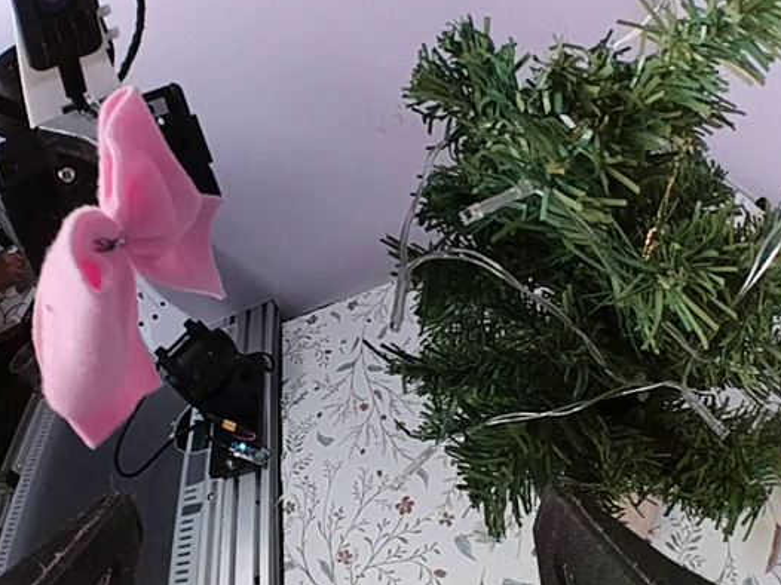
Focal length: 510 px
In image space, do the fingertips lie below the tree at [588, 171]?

yes

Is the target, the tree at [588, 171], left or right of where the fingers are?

right

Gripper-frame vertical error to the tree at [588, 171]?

up by 5.5 cm

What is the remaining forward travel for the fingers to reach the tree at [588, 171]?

~7.0 cm

